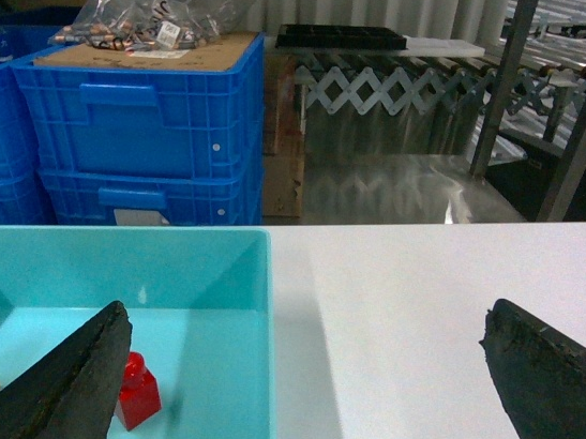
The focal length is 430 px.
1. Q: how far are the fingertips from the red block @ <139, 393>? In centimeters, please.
The straight-line distance between the gripper tips and the red block @ <139, 393> is 28.2cm.
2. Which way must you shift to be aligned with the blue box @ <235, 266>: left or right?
In this image, the blue box @ <235, 266> sits on the gripper's left.
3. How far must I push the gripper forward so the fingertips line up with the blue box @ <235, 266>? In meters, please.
Measured along the approach axis, the fingertips are short of the blue box @ <235, 266> by 0.275m.
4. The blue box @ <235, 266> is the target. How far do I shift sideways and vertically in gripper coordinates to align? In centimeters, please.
The in-plane displacement from the gripper axis to the blue box @ <235, 266> amounts to 4.2cm left and 19.6cm down.
